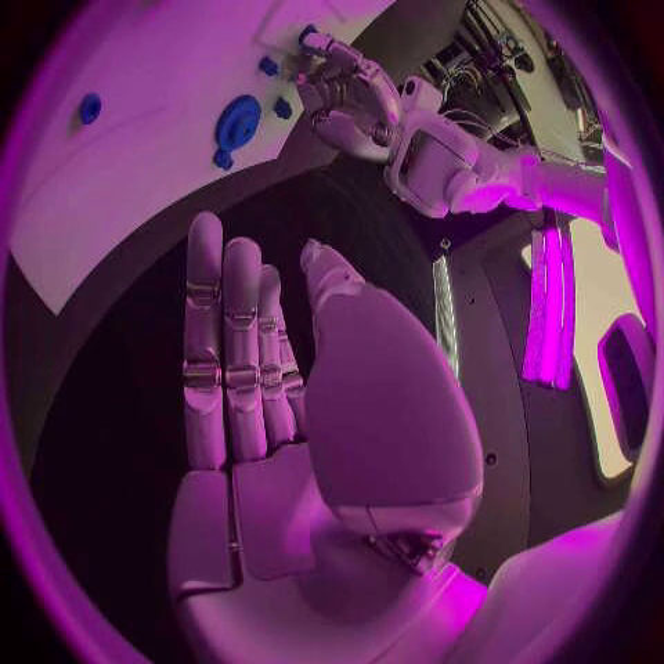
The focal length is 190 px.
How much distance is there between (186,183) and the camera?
16.2 centimetres

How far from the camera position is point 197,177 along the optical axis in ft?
0.566

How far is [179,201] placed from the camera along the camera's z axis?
17.8 centimetres

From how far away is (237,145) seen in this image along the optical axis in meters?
0.168

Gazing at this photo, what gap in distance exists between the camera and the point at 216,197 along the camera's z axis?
0.254 meters

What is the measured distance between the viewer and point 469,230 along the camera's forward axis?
1.983m

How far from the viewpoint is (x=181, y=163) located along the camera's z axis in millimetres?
134

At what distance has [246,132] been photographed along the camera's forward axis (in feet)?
0.536
